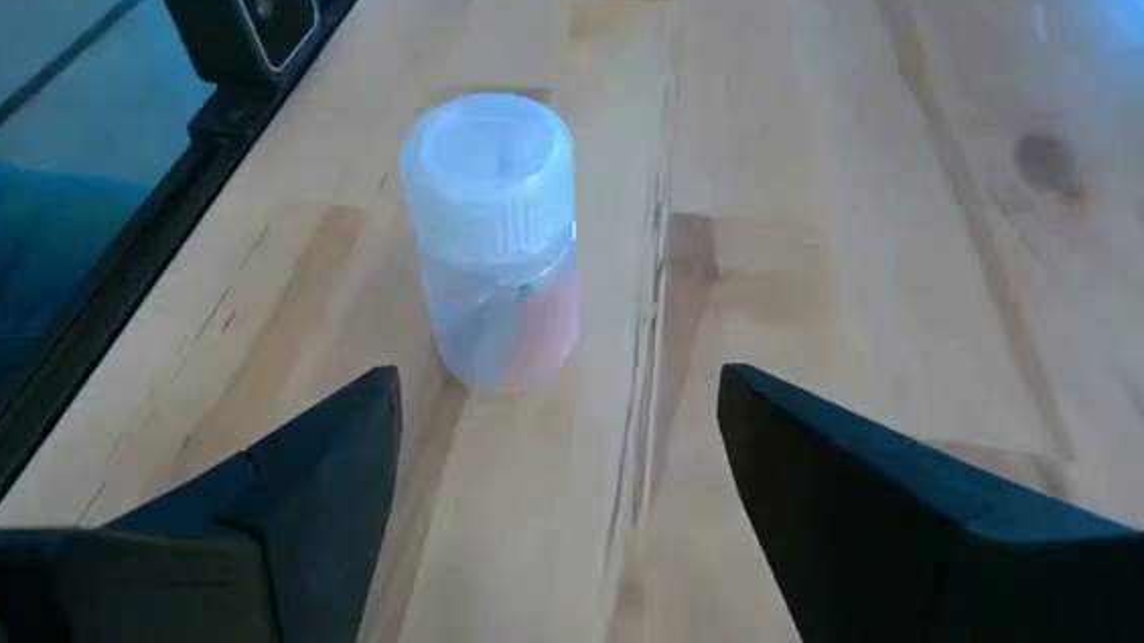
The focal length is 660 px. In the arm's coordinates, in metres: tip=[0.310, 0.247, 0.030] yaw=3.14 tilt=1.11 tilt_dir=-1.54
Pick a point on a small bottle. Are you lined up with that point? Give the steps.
Small bottle: pixel (487, 153)
Going straight down, the gripper lands at: (570, 493)
Gap right in the picture ~ -0.012 m
Gap up in the picture ~ 0.038 m
Picture right, in the arm's axes = (cos(yaw), sin(yaw)) = (cos(3.14), sin(3.14)) = (-1.000, 0.002)
Picture up, in the arm's axes = (-sin(yaw), cos(yaw)) = (-0.002, -1.000)
Move = gap right * picture right + gap up * picture up = -0.012 * (-1.000, 0.002) + 0.038 * (-0.002, -1.000) = (0.012, -0.038) m
New position = tip + move = (0.310, 0.247) + (0.012, -0.038) = (0.322, 0.209) m
Distance to move = sqrt(0.012**2 + (-0.038)**2) = 0.040 m
Lined up (within 0.02 m)? 0.040 >= 0.02, so no
